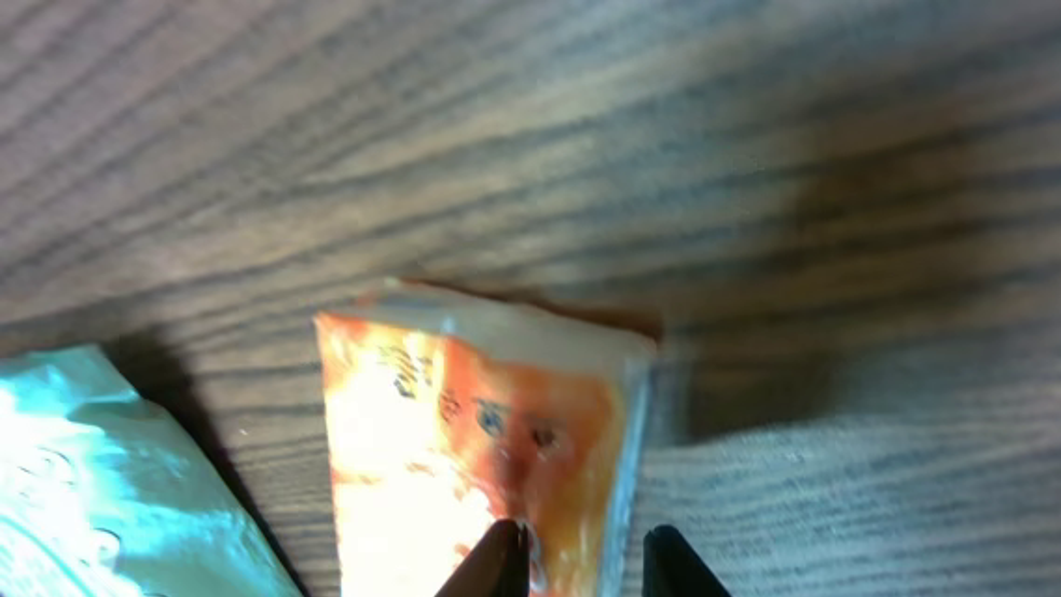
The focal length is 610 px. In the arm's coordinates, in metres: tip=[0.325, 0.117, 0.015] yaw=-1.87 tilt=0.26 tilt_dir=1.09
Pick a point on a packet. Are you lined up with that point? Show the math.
Packet: pixel (487, 392)
Spot straight below the gripper: (599, 531)
Gap right in the picture ≈ -0.018 m
Gap up in the picture ≈ 0.024 m
Picture right, in the arm's axes = (cos(yaw), sin(yaw)) = (cos(-1.87), sin(-1.87)) = (-0.295, -0.956)
Picture up, in the arm's axes = (-sin(yaw), cos(yaw)) = (0.956, -0.295)
Move = gap right · picture right + gap up · picture up = -0.018 · (-0.295, -0.956) + 0.024 · (0.956, -0.295) = (0.028, 0.010) m
New position = tip + move = (0.325, 0.117) + (0.028, 0.010) = (0.353, 0.127) m
Length of the move = √(0.028² + 0.010²) = 0.030 m
Lined up (within 0.02 m)? 0.030 ≥ 0.02, so no
